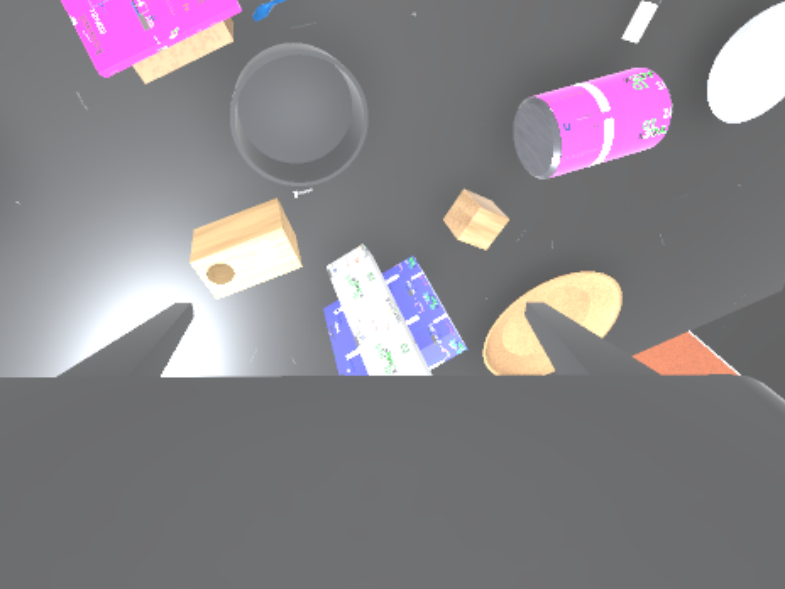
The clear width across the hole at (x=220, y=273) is 23 mm.
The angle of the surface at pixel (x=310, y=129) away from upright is 90°.
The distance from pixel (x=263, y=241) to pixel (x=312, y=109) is 118 mm.
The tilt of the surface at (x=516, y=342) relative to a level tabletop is 0°.
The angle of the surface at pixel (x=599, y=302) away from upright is 70°.
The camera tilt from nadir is 45°.
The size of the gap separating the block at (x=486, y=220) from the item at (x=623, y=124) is 48 mm.
